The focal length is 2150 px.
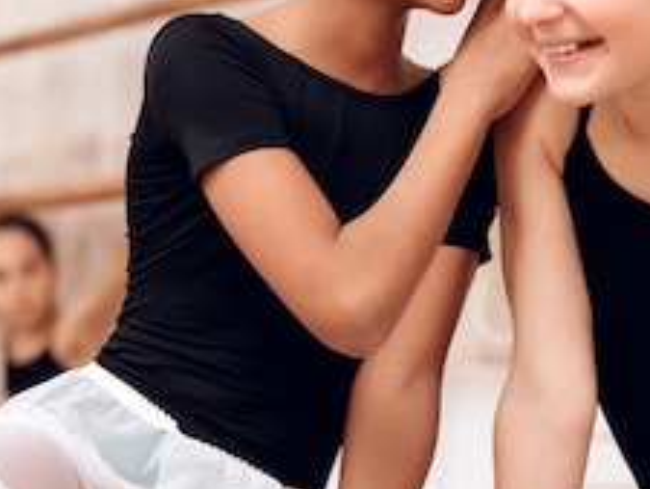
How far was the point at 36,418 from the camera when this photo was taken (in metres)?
1.41

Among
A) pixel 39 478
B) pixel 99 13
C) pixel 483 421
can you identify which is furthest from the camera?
pixel 99 13

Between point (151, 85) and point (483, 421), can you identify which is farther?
point (483, 421)

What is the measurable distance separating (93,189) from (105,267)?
242 mm

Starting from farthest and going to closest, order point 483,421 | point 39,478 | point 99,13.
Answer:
point 99,13 > point 483,421 > point 39,478

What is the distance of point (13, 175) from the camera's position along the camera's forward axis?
3.85m

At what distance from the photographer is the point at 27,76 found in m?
3.90

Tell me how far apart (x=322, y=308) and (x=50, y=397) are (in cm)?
21

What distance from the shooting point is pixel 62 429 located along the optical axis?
140 centimetres

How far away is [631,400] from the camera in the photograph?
1498 mm

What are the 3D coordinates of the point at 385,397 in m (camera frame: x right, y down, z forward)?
(0.04, 0.11, 1.51)

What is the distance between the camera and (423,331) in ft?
4.97

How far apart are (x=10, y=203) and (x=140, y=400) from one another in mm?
2229

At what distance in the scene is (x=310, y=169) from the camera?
4.81 feet

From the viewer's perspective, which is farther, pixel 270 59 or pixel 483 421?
pixel 483 421

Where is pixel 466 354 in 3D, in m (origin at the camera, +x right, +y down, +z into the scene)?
(0.19, 0.15, 2.90)

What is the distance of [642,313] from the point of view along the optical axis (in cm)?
146

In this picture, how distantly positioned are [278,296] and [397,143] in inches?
5.9

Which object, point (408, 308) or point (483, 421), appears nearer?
point (408, 308)

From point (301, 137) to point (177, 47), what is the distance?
10 cm

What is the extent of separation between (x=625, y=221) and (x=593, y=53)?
0.48 feet

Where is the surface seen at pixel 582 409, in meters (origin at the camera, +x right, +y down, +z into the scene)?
(0.17, 0.11, 1.43)

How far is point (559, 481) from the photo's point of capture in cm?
143
